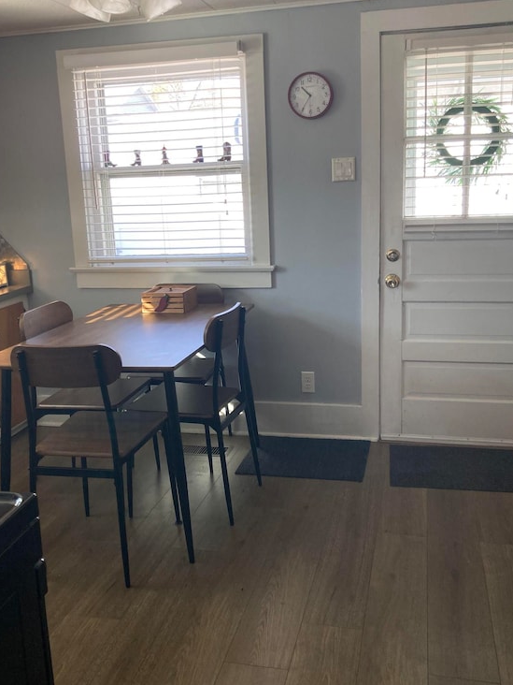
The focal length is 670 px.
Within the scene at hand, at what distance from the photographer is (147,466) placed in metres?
3.44

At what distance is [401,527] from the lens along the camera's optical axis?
9.06 feet

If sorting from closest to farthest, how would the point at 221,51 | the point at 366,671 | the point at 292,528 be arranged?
the point at 366,671 < the point at 292,528 < the point at 221,51

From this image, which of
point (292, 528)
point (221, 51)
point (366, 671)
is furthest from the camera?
point (221, 51)

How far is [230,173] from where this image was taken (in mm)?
3543

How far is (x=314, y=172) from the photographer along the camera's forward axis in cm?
341

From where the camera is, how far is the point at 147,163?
3625 millimetres

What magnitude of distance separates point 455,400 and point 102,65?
258 cm

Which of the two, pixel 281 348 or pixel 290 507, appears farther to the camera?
pixel 281 348

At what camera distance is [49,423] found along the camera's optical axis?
13.5 ft

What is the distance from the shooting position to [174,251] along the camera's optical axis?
147 inches

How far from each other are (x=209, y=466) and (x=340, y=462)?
0.66m

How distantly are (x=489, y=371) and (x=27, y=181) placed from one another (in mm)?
2762

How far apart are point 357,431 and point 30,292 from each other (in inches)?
81.6

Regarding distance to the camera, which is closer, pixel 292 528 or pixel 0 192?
pixel 292 528

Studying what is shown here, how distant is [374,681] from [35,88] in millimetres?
3339

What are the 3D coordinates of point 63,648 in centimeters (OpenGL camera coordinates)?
(-61, -97, -216)

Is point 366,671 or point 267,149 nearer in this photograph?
point 366,671

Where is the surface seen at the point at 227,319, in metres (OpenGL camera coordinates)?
(-0.12, 0.10, -2.81)

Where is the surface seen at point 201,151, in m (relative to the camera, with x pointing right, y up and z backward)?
(-0.29, 1.02, -3.54)

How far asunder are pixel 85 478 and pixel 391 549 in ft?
4.14

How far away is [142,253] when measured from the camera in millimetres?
3775

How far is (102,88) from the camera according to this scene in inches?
141
